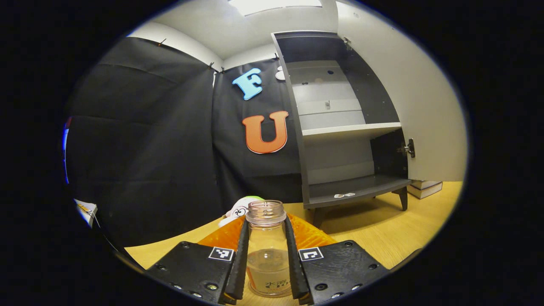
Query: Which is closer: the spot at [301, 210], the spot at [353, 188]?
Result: The spot at [353, 188]
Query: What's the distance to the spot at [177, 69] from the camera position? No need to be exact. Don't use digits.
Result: Sixty-two centimetres
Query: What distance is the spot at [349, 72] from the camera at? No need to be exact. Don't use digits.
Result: Forty-nine centimetres
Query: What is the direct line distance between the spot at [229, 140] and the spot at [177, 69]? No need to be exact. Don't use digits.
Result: Seventy-six centimetres
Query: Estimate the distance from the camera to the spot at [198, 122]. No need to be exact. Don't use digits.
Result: Eighty centimetres
